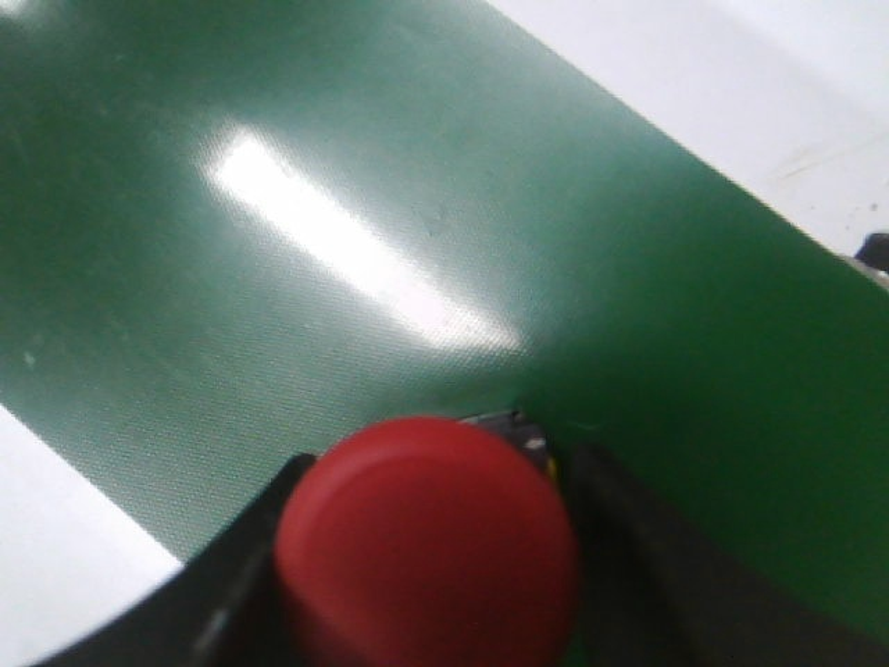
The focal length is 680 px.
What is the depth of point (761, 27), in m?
0.234
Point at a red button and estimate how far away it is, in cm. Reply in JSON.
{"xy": [427, 549], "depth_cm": 8.2}
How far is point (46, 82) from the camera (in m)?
0.175
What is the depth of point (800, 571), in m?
0.150
